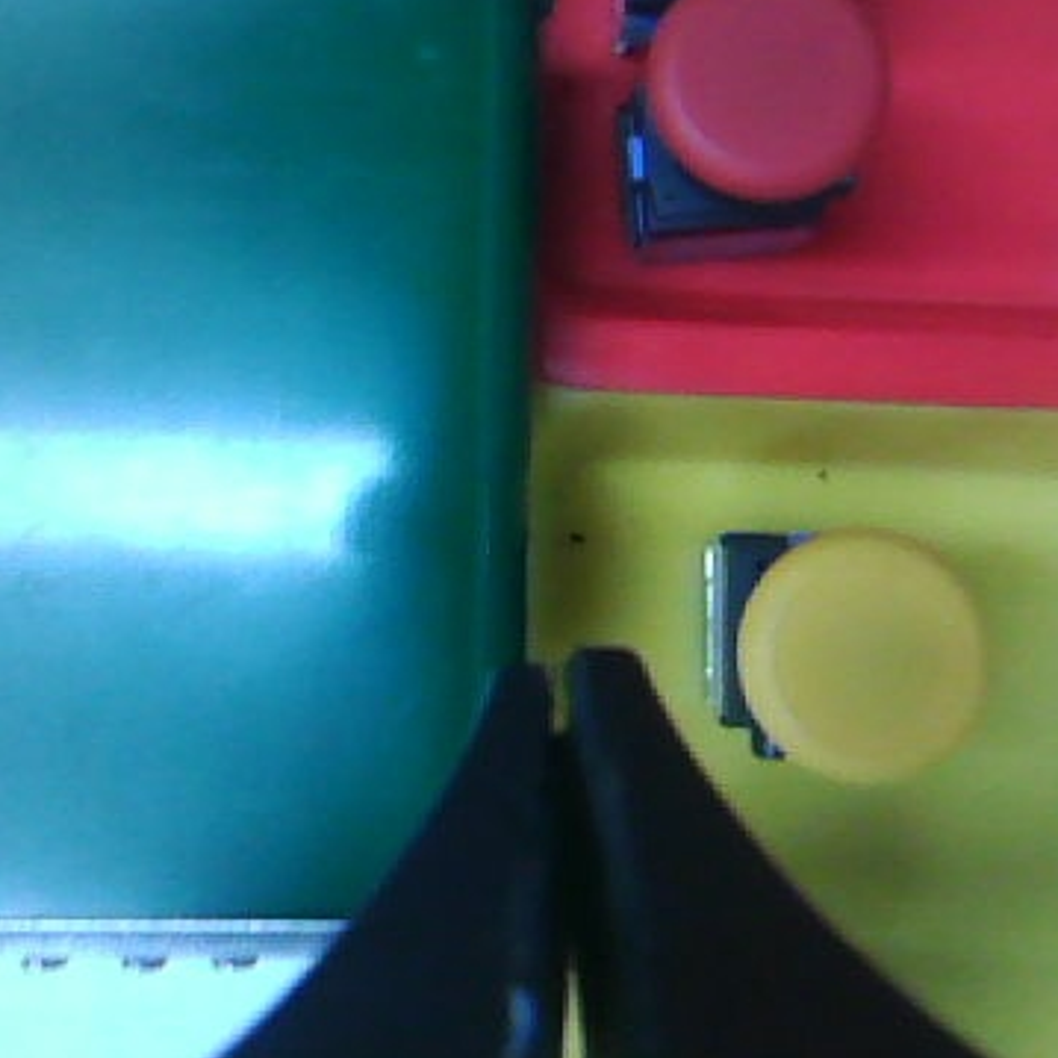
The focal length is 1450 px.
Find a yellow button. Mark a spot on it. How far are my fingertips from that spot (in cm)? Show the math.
Where the fingertips would meet: pixel (591, 776), depth ≈ 11.7 cm
Yellow button: pixel (862, 632), depth ≈ 21.9 cm
Forward = object depth - fingertip depth = 21.9 - 11.7 = 10.2 cm
Right of the fingertips ≈ 4.3 cm
Down from the fingertips ≈ 0.6 cm
Straight-line distance = √(forward² + right² + down²) = √(10.2² + 4.3² + 0.6²) = 11.1 cm
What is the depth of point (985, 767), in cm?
29.1
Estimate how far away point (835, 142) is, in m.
0.228
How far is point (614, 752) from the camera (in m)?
0.095
